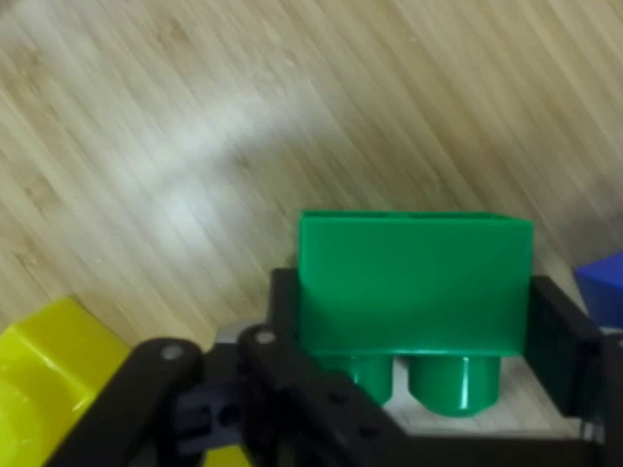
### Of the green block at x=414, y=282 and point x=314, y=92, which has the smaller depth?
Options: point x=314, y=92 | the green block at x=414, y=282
the green block at x=414, y=282

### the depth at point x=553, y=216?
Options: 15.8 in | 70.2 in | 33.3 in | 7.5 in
7.5 in

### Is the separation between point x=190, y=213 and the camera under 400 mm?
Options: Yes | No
Yes

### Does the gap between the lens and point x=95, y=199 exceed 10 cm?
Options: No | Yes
Yes

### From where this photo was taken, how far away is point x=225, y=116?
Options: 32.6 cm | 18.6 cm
18.6 cm

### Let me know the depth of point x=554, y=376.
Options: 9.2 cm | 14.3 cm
14.3 cm

